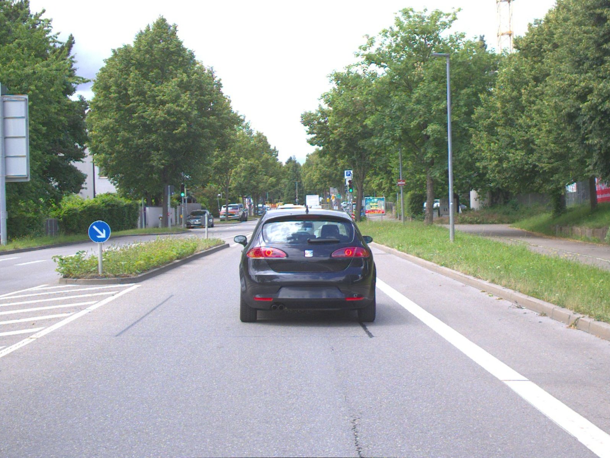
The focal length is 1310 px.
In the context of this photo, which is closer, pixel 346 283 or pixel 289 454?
pixel 289 454

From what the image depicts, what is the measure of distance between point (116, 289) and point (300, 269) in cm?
790

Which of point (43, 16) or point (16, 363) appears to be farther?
point (43, 16)

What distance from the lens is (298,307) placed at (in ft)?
50.5

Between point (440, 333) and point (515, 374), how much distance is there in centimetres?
368

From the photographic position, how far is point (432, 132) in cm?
6812

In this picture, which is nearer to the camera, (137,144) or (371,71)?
(371,71)

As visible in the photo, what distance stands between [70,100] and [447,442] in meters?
63.8

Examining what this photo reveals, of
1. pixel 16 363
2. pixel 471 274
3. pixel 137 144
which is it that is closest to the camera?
pixel 16 363

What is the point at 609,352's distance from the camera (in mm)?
13147

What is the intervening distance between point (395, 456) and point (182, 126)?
70554mm

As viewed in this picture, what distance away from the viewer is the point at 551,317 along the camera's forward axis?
1719 centimetres

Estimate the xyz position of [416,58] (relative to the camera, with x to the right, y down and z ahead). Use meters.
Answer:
(5.51, -8.33, 64.33)

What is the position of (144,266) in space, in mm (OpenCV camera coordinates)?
(-3094, 726, 25117)

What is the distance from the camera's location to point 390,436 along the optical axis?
27.8 ft

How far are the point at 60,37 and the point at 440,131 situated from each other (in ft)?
61.6

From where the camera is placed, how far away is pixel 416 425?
8.79 meters

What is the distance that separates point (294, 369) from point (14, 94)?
43.9 meters

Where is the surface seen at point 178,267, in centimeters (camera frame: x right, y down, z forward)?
(-279, 84, 2867)

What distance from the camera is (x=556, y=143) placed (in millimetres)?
51247

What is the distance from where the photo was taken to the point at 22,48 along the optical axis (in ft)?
190

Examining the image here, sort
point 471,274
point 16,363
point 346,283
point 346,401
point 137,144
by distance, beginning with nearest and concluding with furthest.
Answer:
point 346,401, point 16,363, point 346,283, point 471,274, point 137,144

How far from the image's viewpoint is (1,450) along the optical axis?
791 centimetres
